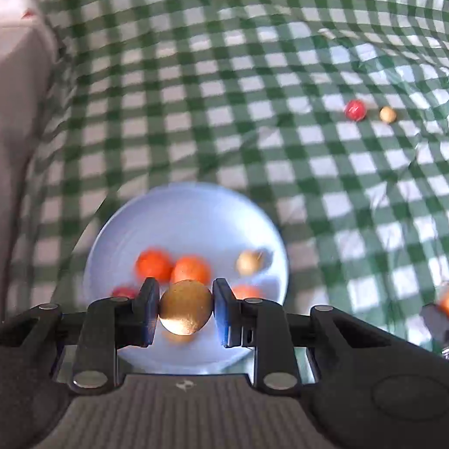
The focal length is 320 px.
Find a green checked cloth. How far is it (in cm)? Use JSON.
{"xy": [219, 45], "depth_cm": 51.1}
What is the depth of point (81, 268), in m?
0.331
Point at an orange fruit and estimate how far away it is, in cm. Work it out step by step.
Position in the image: (154, 263)
Endpoints: (136, 262), (172, 267)
Apparent size = √((172 - 136)² + (267 - 262)²) = 36 px
True size ≈ 3.6 cm
Distance from the camera = focal length × true size / apparent size = 320 × 3.6 / 36 = 32.0 cm
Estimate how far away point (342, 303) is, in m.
0.297
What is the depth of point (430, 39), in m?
0.490
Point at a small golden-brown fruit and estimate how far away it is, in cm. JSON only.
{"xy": [186, 308], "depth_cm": 13.0}
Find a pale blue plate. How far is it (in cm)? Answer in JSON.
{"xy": [212, 222], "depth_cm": 35.0}
